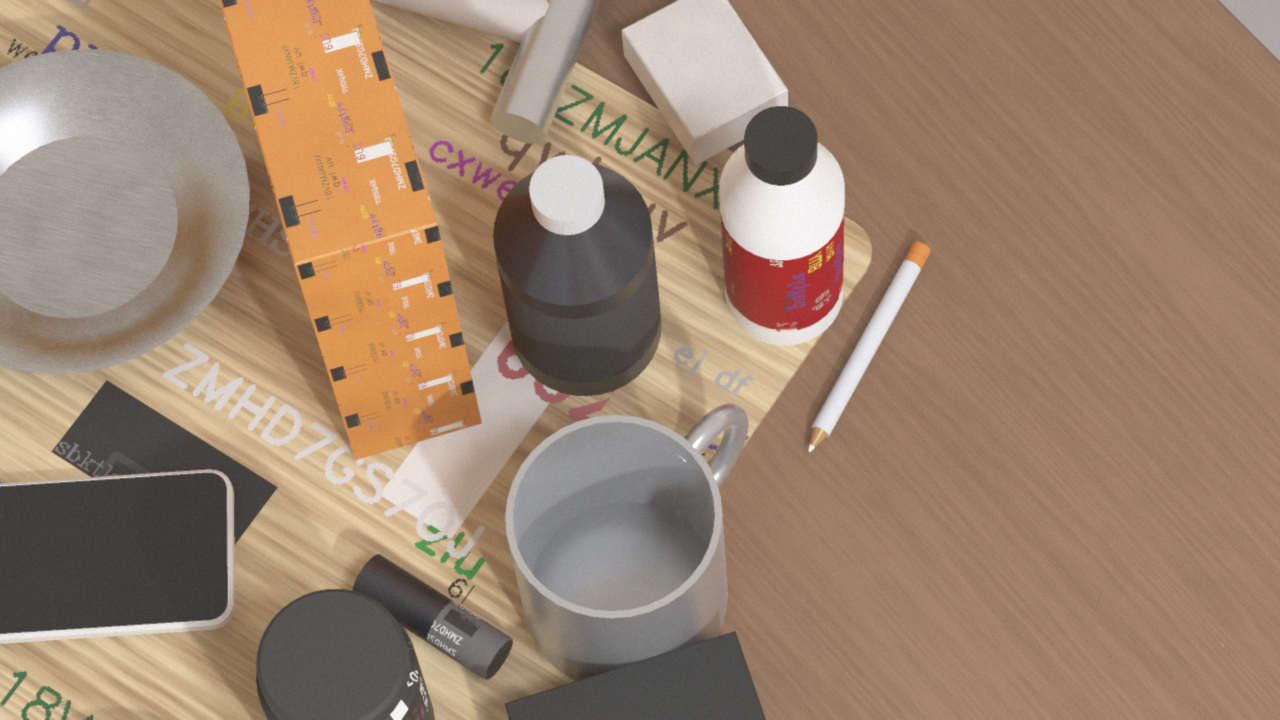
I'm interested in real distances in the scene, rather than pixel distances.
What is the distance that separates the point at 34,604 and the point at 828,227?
378mm

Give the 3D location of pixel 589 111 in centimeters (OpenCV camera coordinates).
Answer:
(-2.3, -11.3, 165.9)

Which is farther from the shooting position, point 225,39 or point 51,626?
point 225,39

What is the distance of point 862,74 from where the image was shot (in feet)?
5.459

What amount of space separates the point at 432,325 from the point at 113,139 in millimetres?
242

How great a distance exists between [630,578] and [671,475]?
58 millimetres

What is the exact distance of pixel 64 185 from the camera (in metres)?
1.652

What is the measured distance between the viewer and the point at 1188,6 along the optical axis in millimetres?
1670

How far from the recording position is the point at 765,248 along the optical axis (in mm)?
1519

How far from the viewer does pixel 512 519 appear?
148.0cm

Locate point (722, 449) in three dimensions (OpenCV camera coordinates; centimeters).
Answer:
(3.5, 3.8, 155.1)

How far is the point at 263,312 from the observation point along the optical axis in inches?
64.06

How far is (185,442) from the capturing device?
160.4 cm

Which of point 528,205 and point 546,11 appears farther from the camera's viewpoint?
point 546,11

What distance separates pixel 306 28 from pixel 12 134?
0.260m

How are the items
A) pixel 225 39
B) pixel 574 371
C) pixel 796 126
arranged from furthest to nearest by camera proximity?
pixel 225 39 > pixel 574 371 > pixel 796 126

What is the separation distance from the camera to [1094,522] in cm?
157.3
